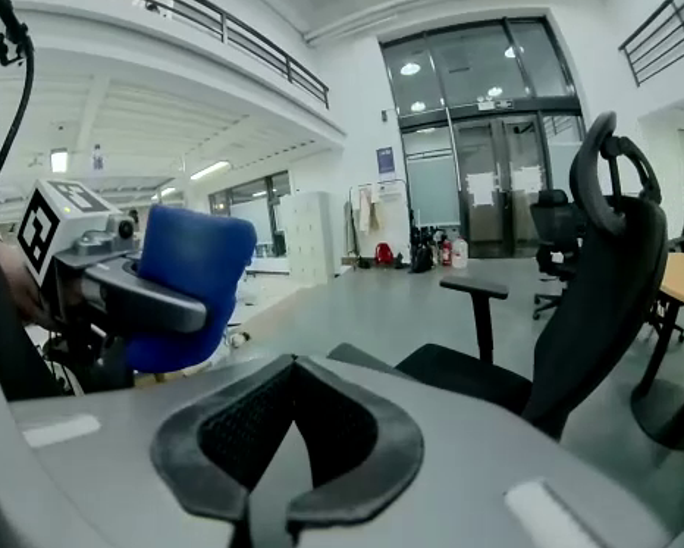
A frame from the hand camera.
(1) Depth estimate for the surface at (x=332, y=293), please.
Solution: 3209 millimetres or so.
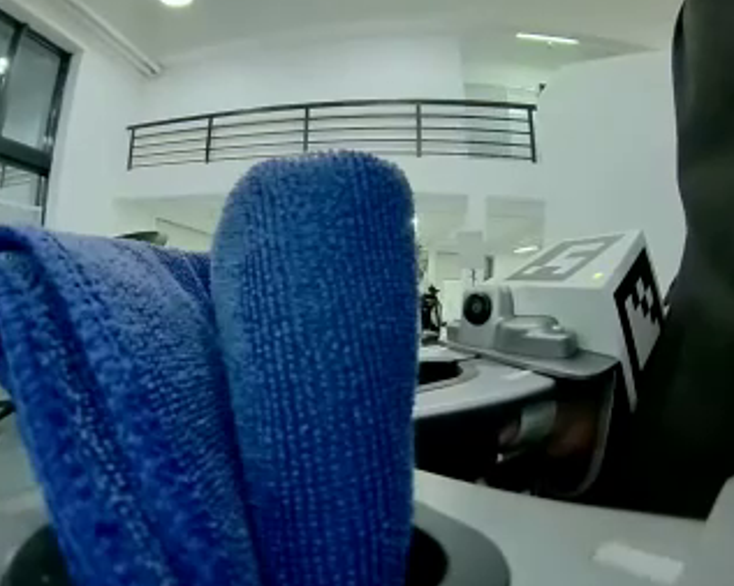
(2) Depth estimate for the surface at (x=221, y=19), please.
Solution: 4056 millimetres or so.
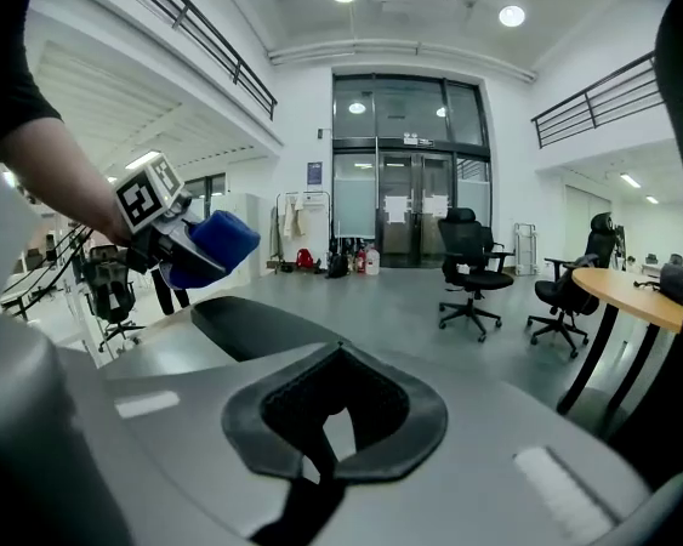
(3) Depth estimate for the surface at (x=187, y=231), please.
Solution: 223 millimetres or so.
